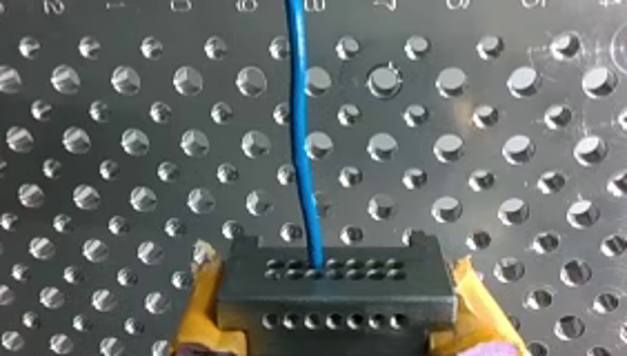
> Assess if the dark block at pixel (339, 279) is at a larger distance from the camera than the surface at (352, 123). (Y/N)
N
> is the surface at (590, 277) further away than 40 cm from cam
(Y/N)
N
